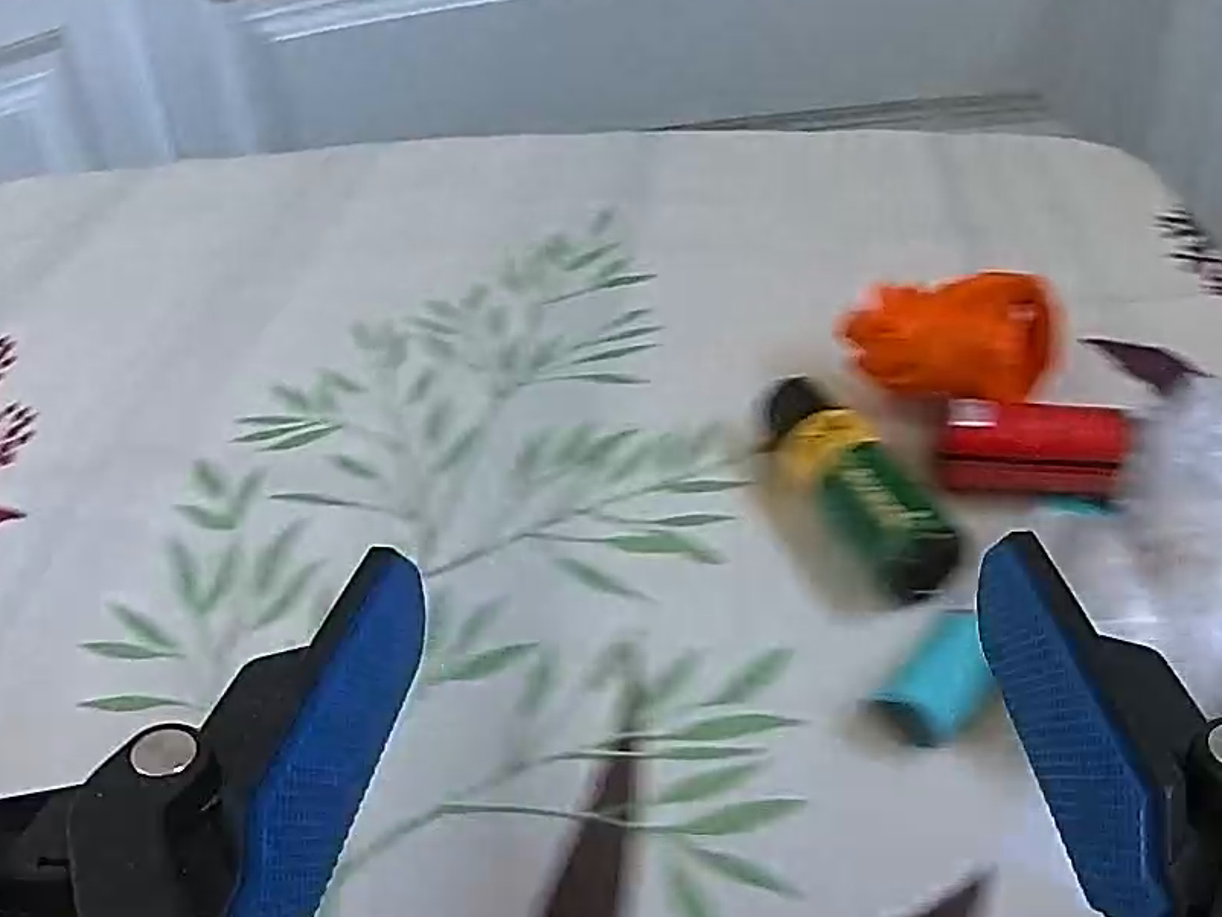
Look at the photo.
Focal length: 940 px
Find the depth of the orange wrapper at 977,334.
242 millimeters or so.
Not the length, the width: how wide is the orange wrapper at 977,334?
Around 30 millimeters across.
What's the span of the orange wrapper at 977,334 along its longest direction?
Best guess, 61 millimeters.
